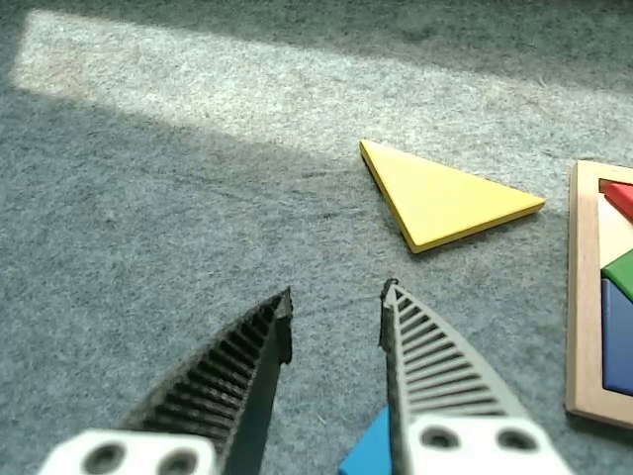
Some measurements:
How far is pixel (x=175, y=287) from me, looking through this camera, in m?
0.209 m.
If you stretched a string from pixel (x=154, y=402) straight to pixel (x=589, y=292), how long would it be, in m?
Somewhere around 0.180 m.
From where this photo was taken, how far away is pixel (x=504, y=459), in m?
Depth: 0.069 m.
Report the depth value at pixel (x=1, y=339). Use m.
Estimated at 0.201 m.
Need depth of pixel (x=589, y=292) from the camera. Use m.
About 0.189 m from the camera.
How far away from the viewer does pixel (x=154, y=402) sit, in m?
It's 0.085 m away.
